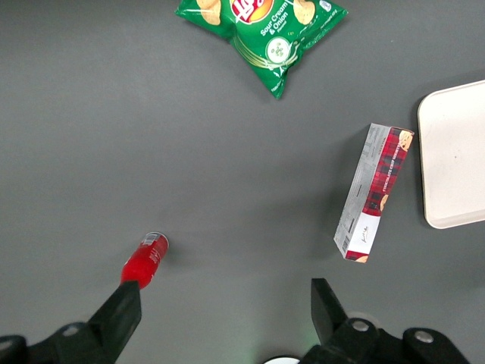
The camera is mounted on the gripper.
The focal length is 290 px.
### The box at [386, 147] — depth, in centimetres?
Roughly 45.5cm.

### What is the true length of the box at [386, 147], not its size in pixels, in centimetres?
Roughly 22.8cm at its longest.

